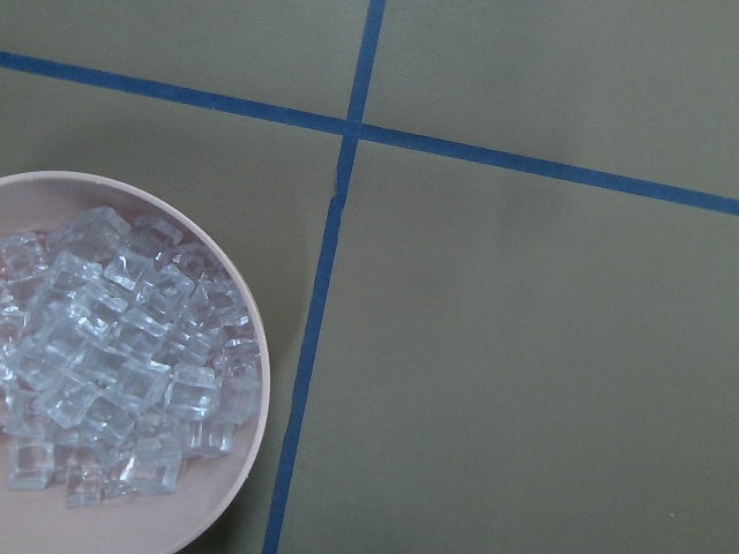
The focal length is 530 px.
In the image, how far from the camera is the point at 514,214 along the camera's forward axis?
351 millimetres

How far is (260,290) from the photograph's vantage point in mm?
351

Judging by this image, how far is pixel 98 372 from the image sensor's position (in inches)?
11.56

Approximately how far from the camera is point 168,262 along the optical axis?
0.982 ft

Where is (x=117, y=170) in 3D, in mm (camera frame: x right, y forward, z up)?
(-164, 345, 68)

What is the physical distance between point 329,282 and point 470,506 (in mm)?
179

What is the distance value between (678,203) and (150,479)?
372 millimetres

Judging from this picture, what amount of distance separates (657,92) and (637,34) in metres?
0.040

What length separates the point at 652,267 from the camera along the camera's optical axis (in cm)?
35.5

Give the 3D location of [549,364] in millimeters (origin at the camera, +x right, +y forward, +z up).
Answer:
(119, 358, -60)

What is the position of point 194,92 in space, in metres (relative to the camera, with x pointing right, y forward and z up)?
(-0.113, 0.343, 0.117)

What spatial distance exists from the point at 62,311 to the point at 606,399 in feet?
1.117

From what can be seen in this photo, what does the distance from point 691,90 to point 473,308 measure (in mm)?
201

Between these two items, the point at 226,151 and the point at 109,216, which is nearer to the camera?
the point at 109,216

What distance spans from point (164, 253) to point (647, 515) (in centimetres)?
35.8

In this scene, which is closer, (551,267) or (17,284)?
(17,284)

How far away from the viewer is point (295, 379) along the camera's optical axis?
0.355m

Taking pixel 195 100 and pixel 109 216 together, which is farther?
pixel 195 100

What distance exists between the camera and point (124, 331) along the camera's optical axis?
0.294m

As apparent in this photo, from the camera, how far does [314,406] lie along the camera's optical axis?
1.169 ft

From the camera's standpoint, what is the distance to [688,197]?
0.352m
